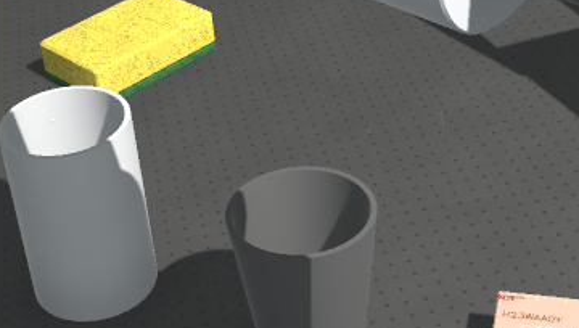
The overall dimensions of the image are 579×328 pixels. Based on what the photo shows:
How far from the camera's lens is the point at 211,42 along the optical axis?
907 millimetres

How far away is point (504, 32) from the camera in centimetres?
90.0

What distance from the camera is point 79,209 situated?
0.636 metres

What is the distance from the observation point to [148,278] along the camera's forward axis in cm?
68.9

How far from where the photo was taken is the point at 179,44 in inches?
34.78

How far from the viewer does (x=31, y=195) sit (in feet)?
2.082

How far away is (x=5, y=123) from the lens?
648mm
